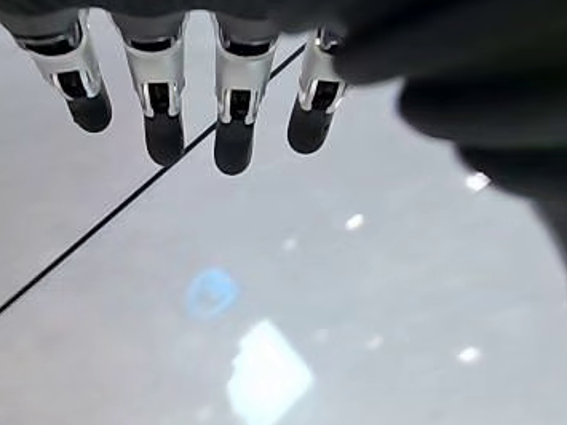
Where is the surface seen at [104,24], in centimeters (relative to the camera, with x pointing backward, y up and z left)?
(-47.7, 18.4, 17.6)

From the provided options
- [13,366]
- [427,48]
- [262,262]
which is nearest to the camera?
[427,48]

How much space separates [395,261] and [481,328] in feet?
0.405

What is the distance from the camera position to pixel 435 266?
22.34 inches

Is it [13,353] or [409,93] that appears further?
[13,353]

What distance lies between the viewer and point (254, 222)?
0.504 metres

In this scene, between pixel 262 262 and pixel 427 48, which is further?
pixel 262 262

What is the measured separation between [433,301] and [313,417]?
180mm

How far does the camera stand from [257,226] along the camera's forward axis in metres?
0.505

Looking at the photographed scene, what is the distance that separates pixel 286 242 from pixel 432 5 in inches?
17.31

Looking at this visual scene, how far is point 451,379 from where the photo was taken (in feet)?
1.820

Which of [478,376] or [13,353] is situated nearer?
[13,353]

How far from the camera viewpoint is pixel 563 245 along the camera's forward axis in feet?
0.401

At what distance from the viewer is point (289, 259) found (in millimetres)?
512

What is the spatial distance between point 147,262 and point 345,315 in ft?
0.690

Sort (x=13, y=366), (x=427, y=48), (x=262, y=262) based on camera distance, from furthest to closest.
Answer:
(x=262, y=262) > (x=13, y=366) > (x=427, y=48)

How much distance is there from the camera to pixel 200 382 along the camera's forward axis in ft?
1.529

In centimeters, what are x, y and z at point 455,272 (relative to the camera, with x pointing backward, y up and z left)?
(-57.4, -6.6, -18.5)

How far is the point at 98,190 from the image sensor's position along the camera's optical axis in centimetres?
45.6

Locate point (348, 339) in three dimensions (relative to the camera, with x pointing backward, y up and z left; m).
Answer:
(-0.522, -0.131, -0.066)

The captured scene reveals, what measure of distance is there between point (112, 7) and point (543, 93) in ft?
0.249

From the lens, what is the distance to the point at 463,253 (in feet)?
1.903

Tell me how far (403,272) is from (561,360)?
0.216m
